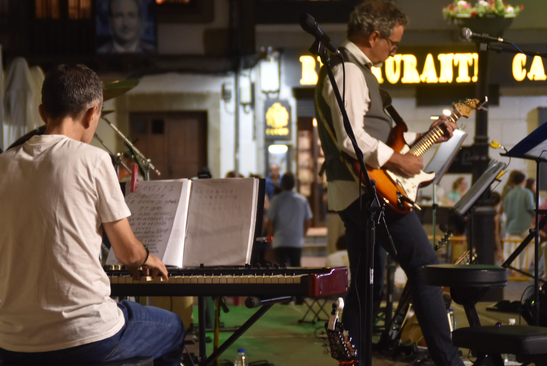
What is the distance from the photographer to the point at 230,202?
5809 mm

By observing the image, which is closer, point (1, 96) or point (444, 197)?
point (1, 96)

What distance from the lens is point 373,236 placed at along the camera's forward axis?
18.2ft

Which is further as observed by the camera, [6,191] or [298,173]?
[298,173]

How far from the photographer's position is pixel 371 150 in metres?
6.72

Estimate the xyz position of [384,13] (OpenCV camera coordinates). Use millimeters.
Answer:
(544, -830, 7222)

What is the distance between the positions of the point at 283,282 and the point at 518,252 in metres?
4.93

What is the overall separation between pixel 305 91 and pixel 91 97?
2185cm

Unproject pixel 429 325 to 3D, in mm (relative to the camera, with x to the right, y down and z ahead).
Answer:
(739, 673, 6957)

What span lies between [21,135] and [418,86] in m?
11.2

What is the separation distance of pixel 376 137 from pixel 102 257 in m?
2.07

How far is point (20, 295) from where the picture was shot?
14.3ft

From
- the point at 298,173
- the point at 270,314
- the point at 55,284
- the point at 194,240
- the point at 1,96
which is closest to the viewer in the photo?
the point at 55,284

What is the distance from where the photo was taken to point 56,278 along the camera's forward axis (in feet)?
14.1

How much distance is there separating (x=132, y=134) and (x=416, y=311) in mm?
20284

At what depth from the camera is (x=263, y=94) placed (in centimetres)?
2669

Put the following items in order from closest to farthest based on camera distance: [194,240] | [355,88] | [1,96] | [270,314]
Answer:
[194,240] < [355,88] < [1,96] < [270,314]

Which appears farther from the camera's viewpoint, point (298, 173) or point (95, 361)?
point (298, 173)

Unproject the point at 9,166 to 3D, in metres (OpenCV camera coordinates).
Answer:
(-0.79, -0.05, 4.42)

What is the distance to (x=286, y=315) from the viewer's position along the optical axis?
14117 mm

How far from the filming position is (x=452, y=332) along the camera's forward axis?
18.3ft

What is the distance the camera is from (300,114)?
26884 millimetres

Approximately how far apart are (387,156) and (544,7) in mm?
19213
